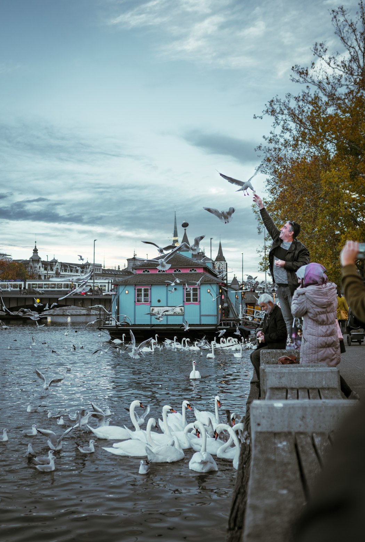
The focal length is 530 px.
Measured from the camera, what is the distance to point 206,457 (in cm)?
769

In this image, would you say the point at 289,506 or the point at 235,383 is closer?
the point at 289,506

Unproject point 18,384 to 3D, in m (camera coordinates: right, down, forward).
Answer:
(-5.44, 3.77, 17.56)

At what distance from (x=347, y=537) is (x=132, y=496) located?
6.15m

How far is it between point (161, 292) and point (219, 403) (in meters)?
28.2

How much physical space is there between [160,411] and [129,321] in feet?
86.8

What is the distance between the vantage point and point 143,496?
22.6ft

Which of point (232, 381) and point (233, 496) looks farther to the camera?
point (232, 381)

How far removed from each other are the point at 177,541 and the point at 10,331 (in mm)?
50741

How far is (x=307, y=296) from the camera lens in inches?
248

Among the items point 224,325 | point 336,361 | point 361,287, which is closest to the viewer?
point 361,287

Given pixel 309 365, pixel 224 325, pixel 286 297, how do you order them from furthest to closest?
pixel 224 325 → pixel 286 297 → pixel 309 365

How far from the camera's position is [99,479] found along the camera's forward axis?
756 centimetres

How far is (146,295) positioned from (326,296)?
35.3 metres

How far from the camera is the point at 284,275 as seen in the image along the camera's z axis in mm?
7841

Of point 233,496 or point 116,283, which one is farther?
point 116,283

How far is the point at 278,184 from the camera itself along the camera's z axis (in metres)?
29.4

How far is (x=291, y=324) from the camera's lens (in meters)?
8.53

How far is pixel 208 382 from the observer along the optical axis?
17.8 m

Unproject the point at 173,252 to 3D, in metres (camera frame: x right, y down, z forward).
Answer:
(-0.38, -0.75, 21.75)

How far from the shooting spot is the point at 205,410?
12933mm

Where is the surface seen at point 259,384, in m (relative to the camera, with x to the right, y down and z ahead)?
(1.44, 2.14, 9.96)

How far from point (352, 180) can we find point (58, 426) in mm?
16829
